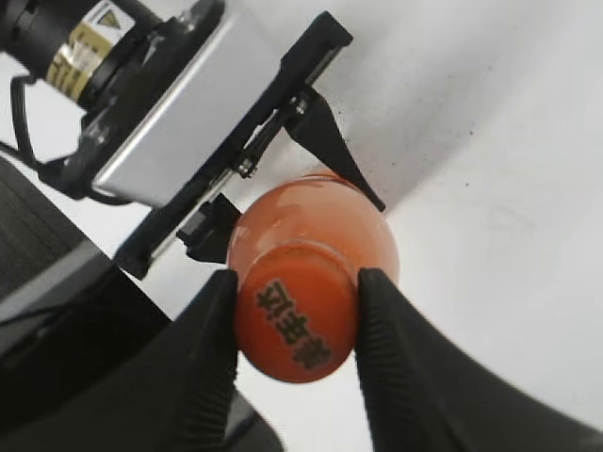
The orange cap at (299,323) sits 1.7 centimetres from the gripper's fingertips.
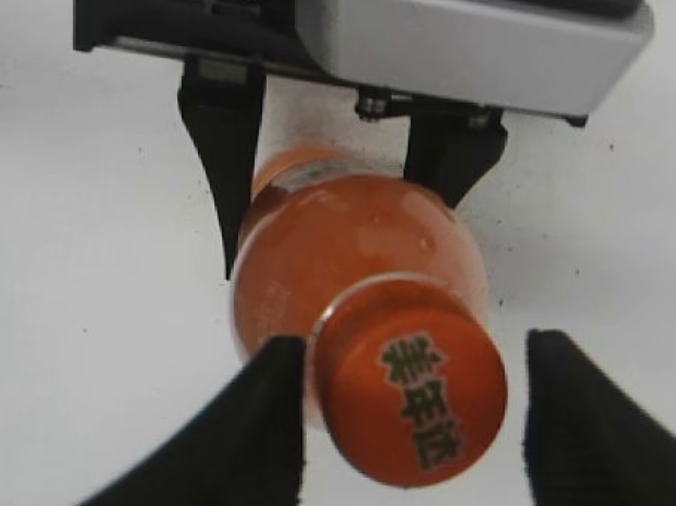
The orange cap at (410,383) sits 0.9 centimetres from the gripper's fingertips.
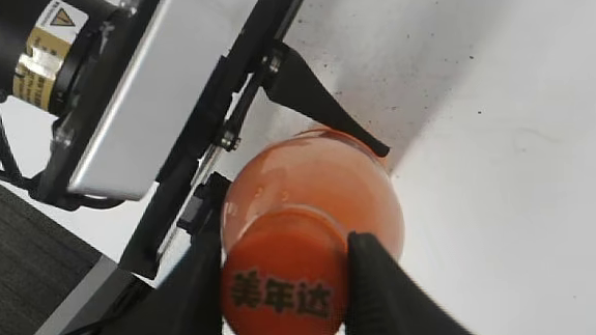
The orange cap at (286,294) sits 1.2 centimetres from the gripper's fingertips.
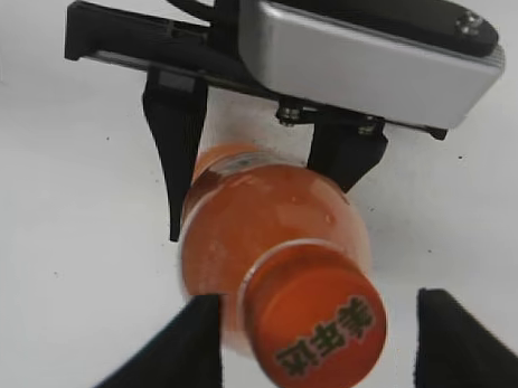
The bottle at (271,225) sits 3.3 centimetres from the gripper's fingertips.
